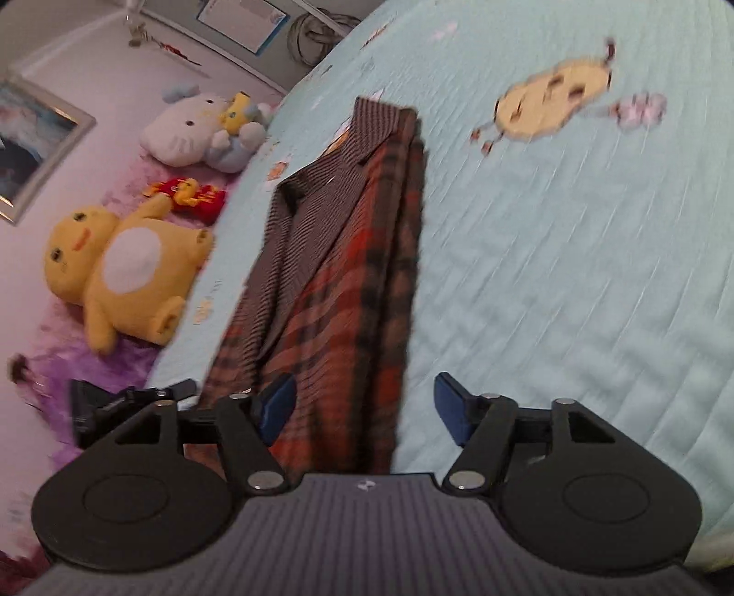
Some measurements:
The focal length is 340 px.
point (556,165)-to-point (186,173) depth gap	1.173 metres
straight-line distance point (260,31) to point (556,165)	2.701 metres
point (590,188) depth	0.136 metres
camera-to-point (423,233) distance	0.222 metres
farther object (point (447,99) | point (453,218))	point (447,99)
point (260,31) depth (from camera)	1.843 metres
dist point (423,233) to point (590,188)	0.112 metres
